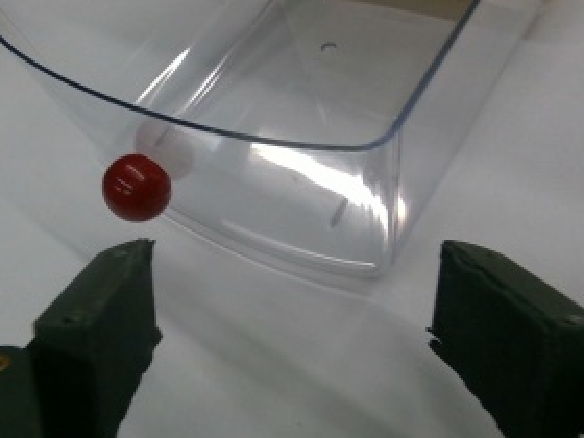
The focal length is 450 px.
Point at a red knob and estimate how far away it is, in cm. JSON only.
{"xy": [136, 186], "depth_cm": 11.1}
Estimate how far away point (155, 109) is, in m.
0.187
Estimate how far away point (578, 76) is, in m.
0.158
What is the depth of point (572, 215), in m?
0.128
